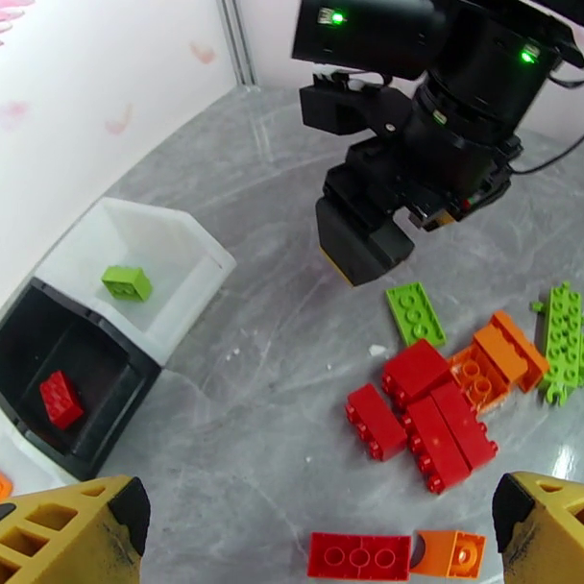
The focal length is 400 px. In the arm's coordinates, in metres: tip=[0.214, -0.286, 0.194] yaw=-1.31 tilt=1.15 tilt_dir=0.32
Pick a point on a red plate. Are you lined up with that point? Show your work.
Red plate: pixel (359, 556)
Going straight down, the gripper lands at: (359, 542)
Error right in the image ≈ 0.000 m
Error up in the image ≈ -0.009 m
Image right, in the arm's axes = (cos(yaw), sin(yaw)) = (cos(-1.31), sin(-1.31)) = (0.258, -0.966)
Image up, in the arm's axes = (-sin(yaw), cos(yaw)) = (0.966, 0.258)
Move = error right · image right + error up · image up = 0.000 · (0.258, -0.966) + (-0.009) · (0.966, 0.258) = (-0.009, -0.002) m
Target = tip + move = (0.214, -0.286) + (-0.009, -0.002) = (0.205, -0.288) m
Distance to move = √((-0.009)² + (-0.002)²) = 0.009 m
Lined up (within 0.02 m)? 0.009 < 0.02, so yes
